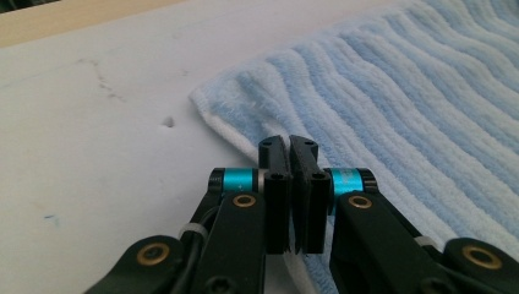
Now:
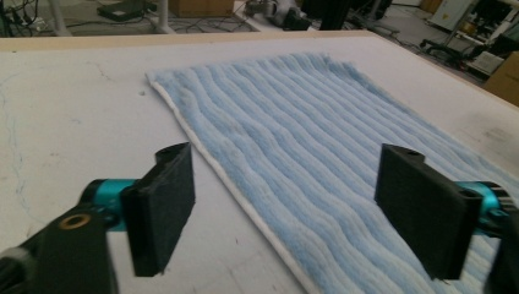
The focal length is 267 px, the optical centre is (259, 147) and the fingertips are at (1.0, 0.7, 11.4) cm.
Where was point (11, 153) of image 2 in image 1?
out of view
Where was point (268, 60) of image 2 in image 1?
[405, 12]
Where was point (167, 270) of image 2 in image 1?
out of view
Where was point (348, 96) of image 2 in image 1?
out of view
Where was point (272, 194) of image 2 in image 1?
out of view
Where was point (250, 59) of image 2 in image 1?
[370, 15]
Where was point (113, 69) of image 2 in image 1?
[120, 69]
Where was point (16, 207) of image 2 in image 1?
out of view
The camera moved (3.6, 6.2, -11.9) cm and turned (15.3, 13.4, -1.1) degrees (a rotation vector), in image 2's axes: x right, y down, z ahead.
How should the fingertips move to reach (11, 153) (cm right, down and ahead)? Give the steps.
Same point in image 1: out of view, so can't triangulate
Estimated depth ≈ 16.1 cm
Right of the camera ≈ -15.1 cm
Down from the camera ≈ 0.4 cm
Offset = (right, down, depth) - fingertips = (-15.1, 0.4, 16.1) - (1.0, 0.7, 11.4) = (-16.1, -0.3, 4.7) cm
Would the fingertips close on that exact spot? no
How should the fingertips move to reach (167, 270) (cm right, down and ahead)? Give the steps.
Same point in image 1: out of view, so can't triangulate
Estimated depth ≈ 13.2 cm
Right of the camera = (x - centre x) · depth / focal length = (167 - 259) · 13.2 / 267 = -4.5 cm
Down from the camera = (y - centre y) · depth / focal length = (270 - 147) · 13.2 / 267 = 6.1 cm
Offset = (right, down, depth) - fingertips = (-4.5, 6.1, 13.2) - (1.0, 0.7, 11.4) = (-5.5, 5.4, 1.8) cm
Would the fingertips close on that exact spot? no
